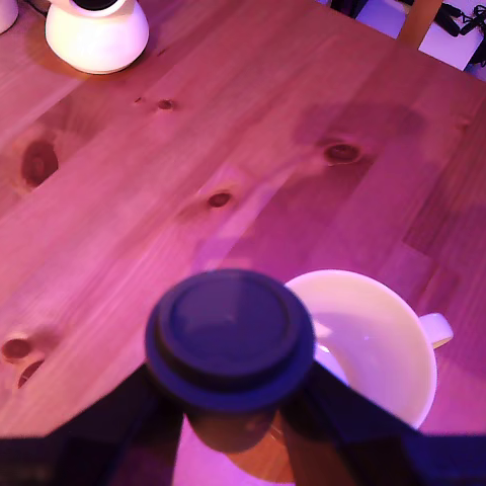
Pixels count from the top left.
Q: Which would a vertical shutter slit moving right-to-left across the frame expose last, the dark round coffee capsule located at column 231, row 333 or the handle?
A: the dark round coffee capsule
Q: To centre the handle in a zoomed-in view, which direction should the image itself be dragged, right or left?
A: left
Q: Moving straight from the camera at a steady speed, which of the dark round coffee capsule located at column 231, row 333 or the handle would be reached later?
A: the handle
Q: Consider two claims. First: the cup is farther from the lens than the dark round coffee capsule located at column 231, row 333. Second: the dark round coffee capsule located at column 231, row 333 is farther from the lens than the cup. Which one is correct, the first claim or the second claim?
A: the first claim
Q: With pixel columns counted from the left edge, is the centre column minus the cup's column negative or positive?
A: negative
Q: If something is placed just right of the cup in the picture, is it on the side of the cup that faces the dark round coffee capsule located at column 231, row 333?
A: no
